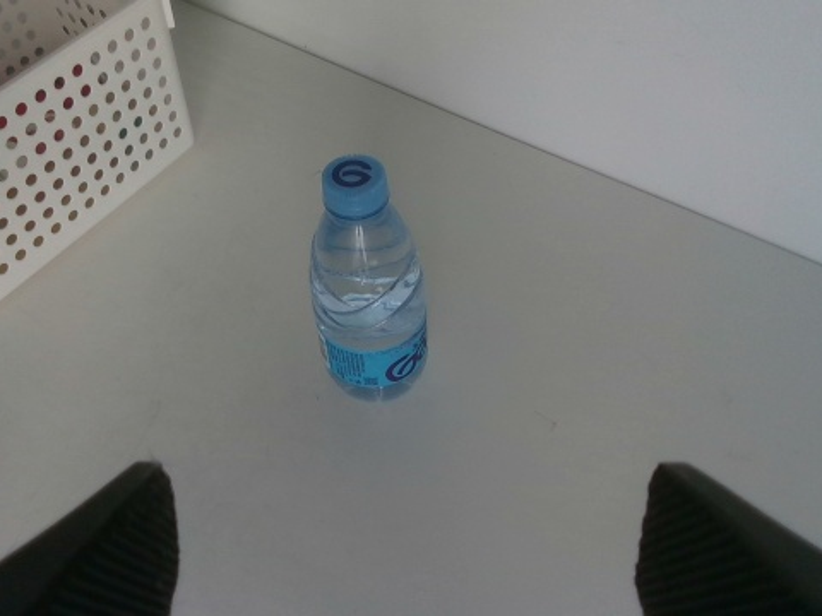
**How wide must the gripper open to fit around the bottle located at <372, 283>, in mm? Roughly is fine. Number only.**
61

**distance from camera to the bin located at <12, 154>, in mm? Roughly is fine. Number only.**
497

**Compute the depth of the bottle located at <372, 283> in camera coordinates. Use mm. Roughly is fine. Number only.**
407

